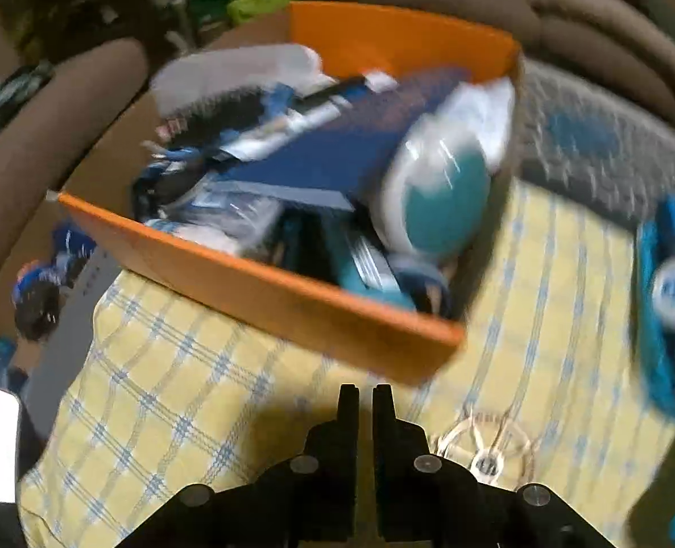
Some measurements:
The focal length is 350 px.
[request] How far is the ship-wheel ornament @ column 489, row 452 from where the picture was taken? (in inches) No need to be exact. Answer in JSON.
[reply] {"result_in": 6}
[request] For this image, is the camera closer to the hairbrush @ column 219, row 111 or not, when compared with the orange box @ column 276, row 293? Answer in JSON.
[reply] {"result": false}
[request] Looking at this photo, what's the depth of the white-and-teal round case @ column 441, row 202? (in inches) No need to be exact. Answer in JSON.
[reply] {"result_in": 6}
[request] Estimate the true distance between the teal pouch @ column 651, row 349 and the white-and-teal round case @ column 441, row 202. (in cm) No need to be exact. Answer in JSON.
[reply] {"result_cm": 18}
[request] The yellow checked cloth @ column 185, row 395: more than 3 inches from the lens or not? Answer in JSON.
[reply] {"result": true}
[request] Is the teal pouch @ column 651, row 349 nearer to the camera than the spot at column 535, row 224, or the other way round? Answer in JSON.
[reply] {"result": "teal pouch @ column 651, row 349"}
